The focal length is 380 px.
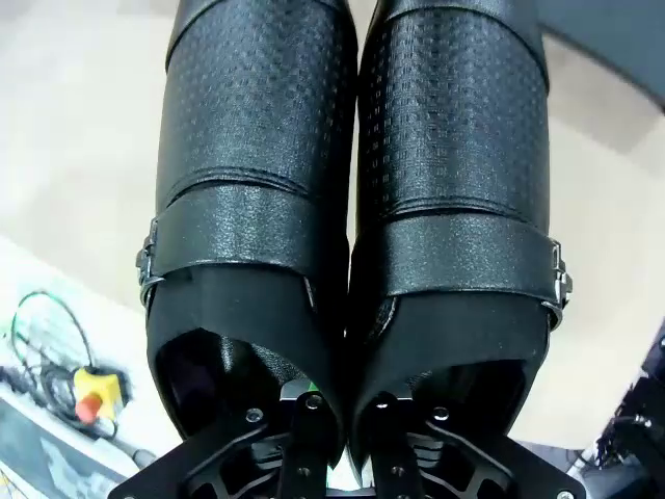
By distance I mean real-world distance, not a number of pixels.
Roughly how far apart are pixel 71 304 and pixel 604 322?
0.773 m

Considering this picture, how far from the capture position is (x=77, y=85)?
326 millimetres

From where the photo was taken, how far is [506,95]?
4.47 inches

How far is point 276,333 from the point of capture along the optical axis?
0.107 metres

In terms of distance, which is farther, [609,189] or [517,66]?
[609,189]

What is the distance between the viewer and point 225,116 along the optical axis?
0.114 metres

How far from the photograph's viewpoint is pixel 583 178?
28.5cm

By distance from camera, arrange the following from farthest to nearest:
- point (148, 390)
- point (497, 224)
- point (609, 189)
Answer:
1. point (148, 390)
2. point (609, 189)
3. point (497, 224)

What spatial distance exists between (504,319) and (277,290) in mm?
67

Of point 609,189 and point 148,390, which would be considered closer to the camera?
point 609,189

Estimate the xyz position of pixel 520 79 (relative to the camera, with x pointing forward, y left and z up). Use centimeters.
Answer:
(11.6, -6.8, 6.5)

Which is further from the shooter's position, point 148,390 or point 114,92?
point 148,390

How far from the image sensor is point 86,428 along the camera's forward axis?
0.589 m

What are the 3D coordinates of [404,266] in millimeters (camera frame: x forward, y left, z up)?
(111, -21, -3)

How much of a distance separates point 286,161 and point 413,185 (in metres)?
0.041

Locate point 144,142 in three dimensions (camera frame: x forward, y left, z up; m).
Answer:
(0.330, 0.186, 0.113)

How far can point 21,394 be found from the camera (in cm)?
59.1

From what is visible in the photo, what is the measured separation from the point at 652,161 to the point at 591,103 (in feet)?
0.298

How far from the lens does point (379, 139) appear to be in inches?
4.97

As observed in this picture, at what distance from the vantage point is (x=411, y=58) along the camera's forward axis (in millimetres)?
118

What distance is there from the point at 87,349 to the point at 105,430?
0.597 feet

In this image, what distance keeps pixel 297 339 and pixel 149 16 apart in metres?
0.379

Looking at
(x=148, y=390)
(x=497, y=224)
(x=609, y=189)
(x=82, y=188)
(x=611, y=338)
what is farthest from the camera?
(x=148, y=390)
